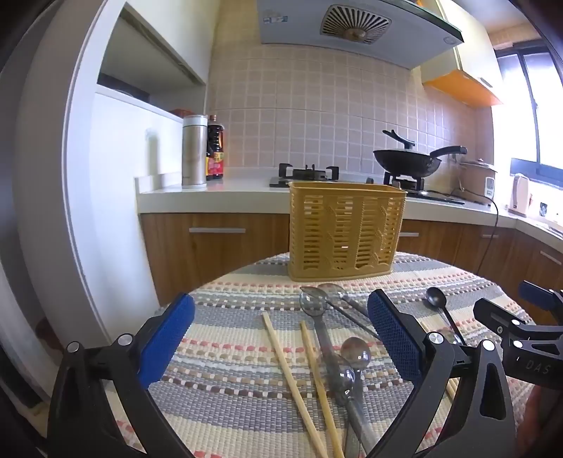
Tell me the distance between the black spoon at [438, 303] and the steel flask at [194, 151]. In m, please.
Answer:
It's about 0.616 m.
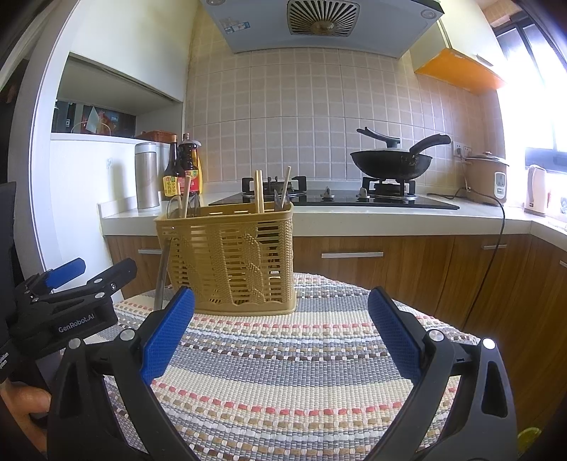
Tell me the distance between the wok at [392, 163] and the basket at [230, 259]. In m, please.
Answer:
It's about 0.585 m.
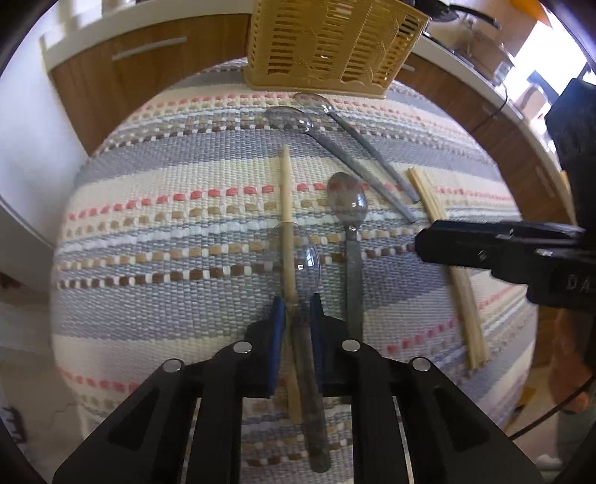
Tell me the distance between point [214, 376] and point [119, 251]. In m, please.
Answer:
It's about 0.116 m.
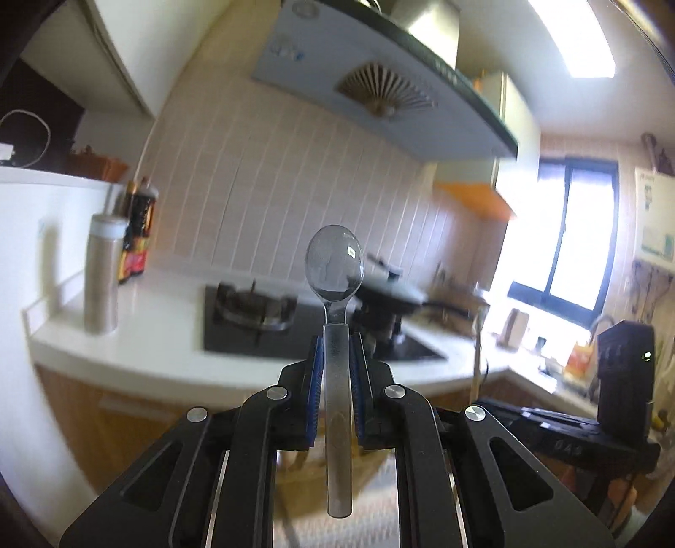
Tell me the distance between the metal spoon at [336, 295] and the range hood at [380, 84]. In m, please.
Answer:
It's about 0.823 m.
